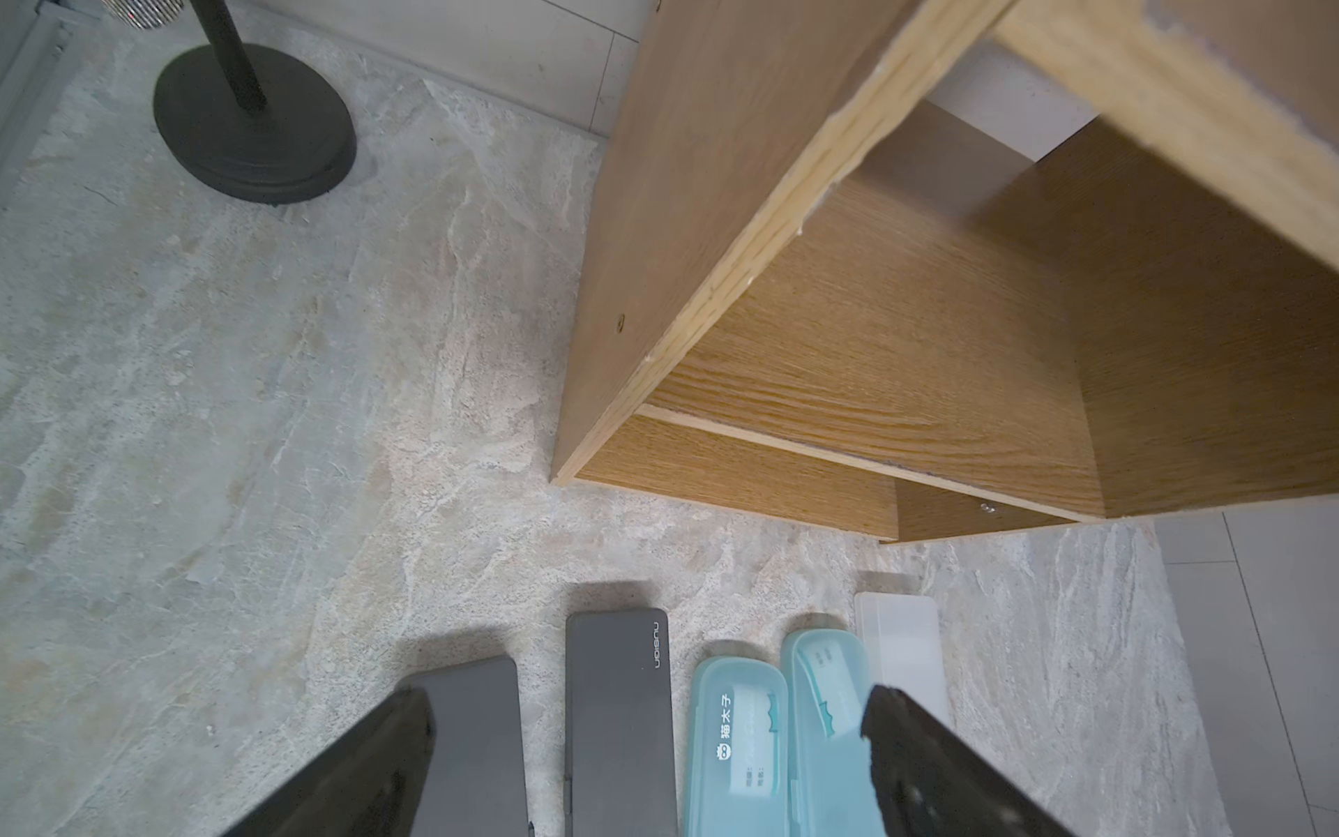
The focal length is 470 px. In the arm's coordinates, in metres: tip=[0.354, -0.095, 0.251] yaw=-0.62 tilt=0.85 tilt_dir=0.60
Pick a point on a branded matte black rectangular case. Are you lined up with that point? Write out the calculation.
Branded matte black rectangular case: at (621, 725)
Spot straight below the gripper: (520, 633)
Error right in the image ≈ 0.063 m
Error up in the image ≈ -0.050 m
Image right, in the arm's axes = (cos(yaw), sin(yaw)) = (cos(-0.62), sin(-0.62)) = (0.814, -0.581)
Image up, in the arm's axes = (-sin(yaw), cos(yaw)) = (0.581, 0.814)
Move = error right × image right + error up × image up = 0.063 × (0.814, -0.581) + (-0.050) × (0.581, 0.814) = (0.022, -0.077) m
New position = tip + move = (0.354, -0.095) + (0.022, -0.077) = (0.376, -0.172) m
Length of the move = √(0.022² + (-0.077)²) = 0.080 m
Lined up (within 0.02 m)? 0.080 ≥ 0.02, so no
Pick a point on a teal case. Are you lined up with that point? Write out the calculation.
Teal case: at (736, 736)
Spot straight below the gripper: (520, 633)
Error right in the image ≈ 0.150 m
Error up in the image ≈ -0.065 m
Image right, in the arm's axes = (cos(yaw), sin(yaw)) = (cos(-0.62), sin(-0.62)) = (0.814, -0.581)
Image up, in the arm's axes = (-sin(yaw), cos(yaw)) = (0.581, 0.814)
Move = error right × image right + error up × image up = 0.150 × (0.814, -0.581) + (-0.065) × (0.581, 0.814) = (0.084, -0.140) m
New position = tip + move = (0.354, -0.095) + (0.084, -0.140) = (0.438, -0.235) m
Length of the move = √(0.084² + (-0.140)²) = 0.163 m
Lined up (within 0.02 m)? 0.163 ≥ 0.02, so no
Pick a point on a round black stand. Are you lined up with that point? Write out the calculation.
Round black stand: at (253, 120)
Spot straight below the gripper: (520, 633)
Error right in the image ≈ -0.200 m
Error up in the image ≈ 0.308 m
Image right, in the arm's axes = (cos(yaw), sin(yaw)) = (cos(-0.62), sin(-0.62)) = (0.814, -0.581)
Image up, in the arm's axes = (-sin(yaw), cos(yaw)) = (0.581, 0.814)
Move = error right × image right + error up × image up = -0.200 × (0.814, -0.581) + 0.308 × (0.581, 0.814) = (0.016, 0.367) m
New position = tip + move = (0.354, -0.095) + (0.016, 0.367) = (0.370, 0.272) m
Length of the move = √(0.016² + 0.367²) = 0.367 m
Lined up (within 0.02 m)? 0.367 ≥ 0.02, so no
